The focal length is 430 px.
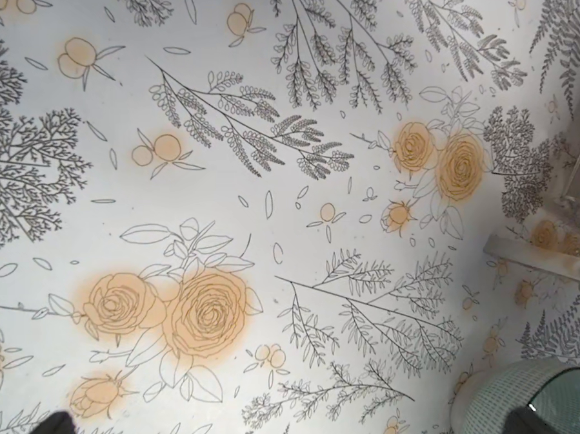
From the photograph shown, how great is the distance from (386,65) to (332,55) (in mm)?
35

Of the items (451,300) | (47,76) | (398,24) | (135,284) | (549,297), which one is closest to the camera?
(47,76)

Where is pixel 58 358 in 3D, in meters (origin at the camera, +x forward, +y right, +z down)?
(0.186, -0.097, 0.055)

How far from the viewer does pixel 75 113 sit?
16.8 cm

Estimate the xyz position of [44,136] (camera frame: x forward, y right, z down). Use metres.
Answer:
(0.165, -0.095, -0.030)

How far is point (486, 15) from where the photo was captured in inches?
10.09

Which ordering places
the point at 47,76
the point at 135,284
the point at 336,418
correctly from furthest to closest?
the point at 336,418, the point at 135,284, the point at 47,76

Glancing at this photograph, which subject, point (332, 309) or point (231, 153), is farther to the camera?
point (332, 309)

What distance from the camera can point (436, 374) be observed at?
300 mm

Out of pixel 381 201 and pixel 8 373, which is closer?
pixel 8 373

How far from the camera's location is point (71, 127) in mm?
169

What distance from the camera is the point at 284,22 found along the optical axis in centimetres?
19.9

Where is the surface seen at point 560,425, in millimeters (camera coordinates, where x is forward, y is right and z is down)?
(311, 185, 133)

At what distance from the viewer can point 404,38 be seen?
0.763ft

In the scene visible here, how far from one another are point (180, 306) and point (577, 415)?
27.9 centimetres

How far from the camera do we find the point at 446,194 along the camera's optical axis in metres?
0.271

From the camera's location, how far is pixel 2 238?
0.166 metres

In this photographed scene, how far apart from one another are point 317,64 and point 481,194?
5.72 inches

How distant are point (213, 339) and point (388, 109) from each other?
146 mm

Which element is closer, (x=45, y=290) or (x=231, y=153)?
(x=45, y=290)

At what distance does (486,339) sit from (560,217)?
103mm

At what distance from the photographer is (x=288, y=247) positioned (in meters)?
0.226

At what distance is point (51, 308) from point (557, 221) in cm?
33.5
